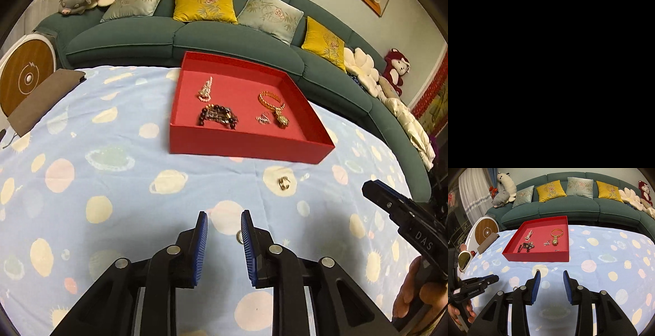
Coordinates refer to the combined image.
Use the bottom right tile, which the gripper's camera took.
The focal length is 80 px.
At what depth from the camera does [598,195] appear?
84.6cm

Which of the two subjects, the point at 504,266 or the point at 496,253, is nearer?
the point at 504,266

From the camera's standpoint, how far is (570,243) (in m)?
0.297

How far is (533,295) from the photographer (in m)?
0.071

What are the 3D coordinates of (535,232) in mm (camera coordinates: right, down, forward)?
(-84, -100, 397)

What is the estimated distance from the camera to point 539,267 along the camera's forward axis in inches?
9.80

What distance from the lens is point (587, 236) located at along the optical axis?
304 mm

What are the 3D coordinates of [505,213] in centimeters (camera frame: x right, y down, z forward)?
(-75.4, -62.2, 104.5)

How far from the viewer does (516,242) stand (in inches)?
13.88

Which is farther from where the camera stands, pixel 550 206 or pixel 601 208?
pixel 550 206

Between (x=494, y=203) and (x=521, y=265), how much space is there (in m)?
1.336

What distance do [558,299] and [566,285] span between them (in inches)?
4.28

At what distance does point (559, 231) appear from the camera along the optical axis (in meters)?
0.360

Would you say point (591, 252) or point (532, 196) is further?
point (532, 196)

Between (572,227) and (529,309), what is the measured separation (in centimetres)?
38.2

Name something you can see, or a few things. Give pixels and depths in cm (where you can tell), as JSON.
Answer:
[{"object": "gold bracelet", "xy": [557, 232]}, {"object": "green sofa", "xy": [569, 209], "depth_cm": 75.3}, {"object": "small silver ring", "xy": [515, 288]}, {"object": "brown pouch", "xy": [487, 242], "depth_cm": 44.4}, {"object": "gold watch", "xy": [555, 241], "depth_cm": 29.6}, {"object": "red tray", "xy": [537, 257], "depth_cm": 24.2}]

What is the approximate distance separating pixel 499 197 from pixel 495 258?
1.246 metres

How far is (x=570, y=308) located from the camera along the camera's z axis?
0.148 meters
